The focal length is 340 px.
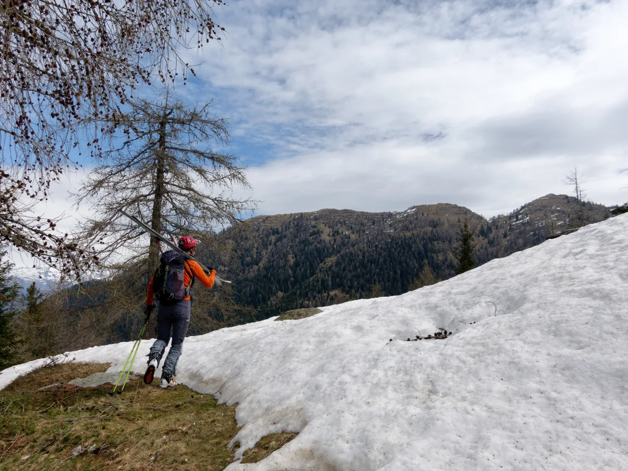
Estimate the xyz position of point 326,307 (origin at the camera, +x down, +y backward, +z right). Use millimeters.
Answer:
(3143, -14790, 493)

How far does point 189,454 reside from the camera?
14.5ft

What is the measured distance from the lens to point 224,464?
165 inches

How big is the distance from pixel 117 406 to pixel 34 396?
7.34ft

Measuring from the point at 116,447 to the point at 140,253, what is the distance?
1001cm

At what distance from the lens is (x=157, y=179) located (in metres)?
13.0

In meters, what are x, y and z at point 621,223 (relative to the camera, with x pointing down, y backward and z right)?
(-0.26, -8.08, 7.03)

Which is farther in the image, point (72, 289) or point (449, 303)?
point (72, 289)

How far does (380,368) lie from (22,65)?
228 inches

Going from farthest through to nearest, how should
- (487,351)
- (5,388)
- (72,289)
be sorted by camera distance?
(72,289)
(5,388)
(487,351)

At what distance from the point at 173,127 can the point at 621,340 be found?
1433 cm

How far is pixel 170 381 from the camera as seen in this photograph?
24.0ft

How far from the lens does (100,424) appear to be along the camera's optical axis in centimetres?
502

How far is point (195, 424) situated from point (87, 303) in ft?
34.7

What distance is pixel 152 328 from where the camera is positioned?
13385 mm

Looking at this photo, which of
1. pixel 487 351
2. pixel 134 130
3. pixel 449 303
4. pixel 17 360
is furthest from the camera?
pixel 17 360

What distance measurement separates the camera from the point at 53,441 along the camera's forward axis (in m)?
4.50

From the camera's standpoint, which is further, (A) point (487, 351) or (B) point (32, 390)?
(B) point (32, 390)

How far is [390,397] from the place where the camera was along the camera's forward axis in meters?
4.62

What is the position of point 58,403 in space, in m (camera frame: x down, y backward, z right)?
(3.06, -6.01, -4.66)

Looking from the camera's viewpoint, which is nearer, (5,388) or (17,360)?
(5,388)

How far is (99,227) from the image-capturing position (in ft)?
39.3

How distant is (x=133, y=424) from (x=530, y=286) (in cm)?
722
